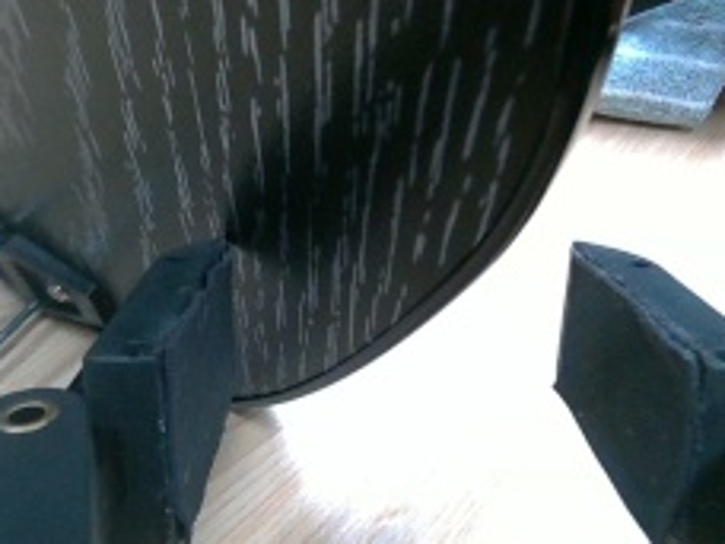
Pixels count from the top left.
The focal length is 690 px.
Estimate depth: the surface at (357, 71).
Approximately 9.4 cm.
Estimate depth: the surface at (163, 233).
Approximately 13.4 cm.
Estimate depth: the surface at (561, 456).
Approximately 15.9 cm.
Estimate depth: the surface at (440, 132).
Approximately 9.5 cm.
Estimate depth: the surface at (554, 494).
Approximately 15.3 cm.
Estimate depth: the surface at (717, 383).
Approximately 7.2 cm.
